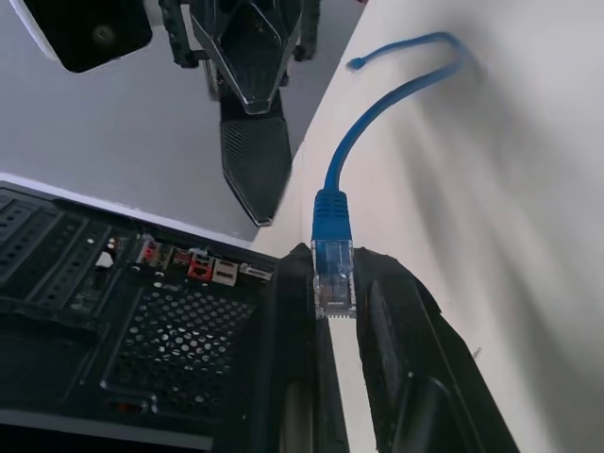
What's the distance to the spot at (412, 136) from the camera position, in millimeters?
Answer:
~277 mm
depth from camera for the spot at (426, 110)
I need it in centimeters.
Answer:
~27.0 cm
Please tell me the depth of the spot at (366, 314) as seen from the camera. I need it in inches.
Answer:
~3.1 in
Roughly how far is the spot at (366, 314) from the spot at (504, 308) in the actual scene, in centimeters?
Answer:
~11.2 cm
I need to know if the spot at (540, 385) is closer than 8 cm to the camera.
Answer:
nope
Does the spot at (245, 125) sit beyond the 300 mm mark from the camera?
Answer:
nope
